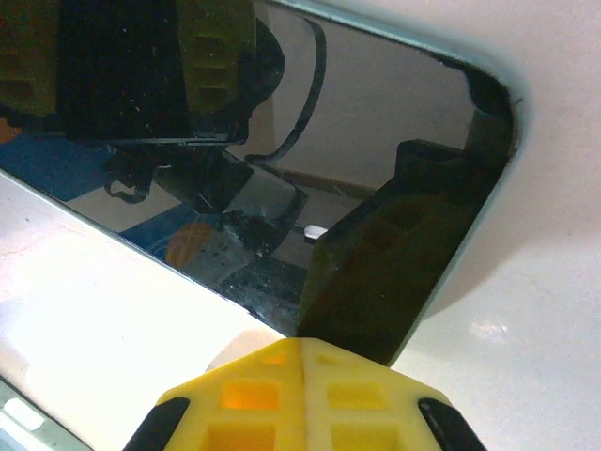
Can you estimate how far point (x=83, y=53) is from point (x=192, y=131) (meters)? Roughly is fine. 0.03 m
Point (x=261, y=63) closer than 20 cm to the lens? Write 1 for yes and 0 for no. 1
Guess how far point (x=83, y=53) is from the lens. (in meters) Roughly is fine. Estimated at 0.09 m.
